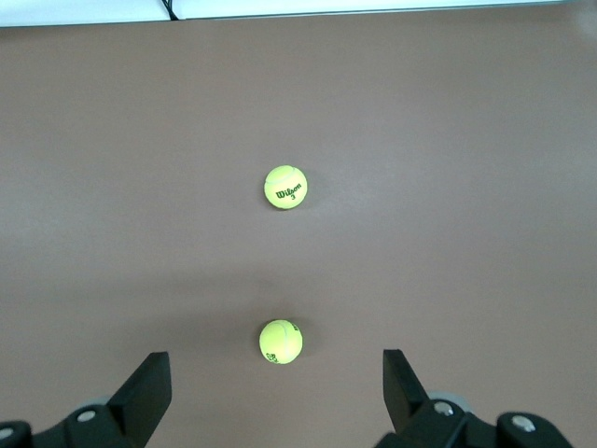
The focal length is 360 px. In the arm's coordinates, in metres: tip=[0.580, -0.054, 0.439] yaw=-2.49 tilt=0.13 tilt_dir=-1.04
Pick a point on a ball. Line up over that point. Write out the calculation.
Ball: pixel (281, 340)
Going straight down, the gripper lands at: (288, 264)
Gap right in the image ≈ -0.012 m
Gap up in the image ≈ -0.112 m
Image right, in the arm's axes = (cos(yaw), sin(yaw)) = (cos(-2.49), sin(-2.49)) = (-0.795, -0.606)
Image up, in the arm's axes = (-sin(yaw), cos(yaw)) = (0.606, -0.795)
Move = gap right · image right + gap up · image up = -0.012 · (-0.795, -0.606) + (-0.112) · (0.606, -0.795) = (-0.058, 0.096) m
Target = tip + move = (0.580, -0.054) + (-0.058, 0.096) = (0.522, 0.042) m
Distance to move = √((-0.058)² + 0.096²) = 0.112 m
Already lined up (within 0.02 m)? 0.112 ≥ 0.02, so no
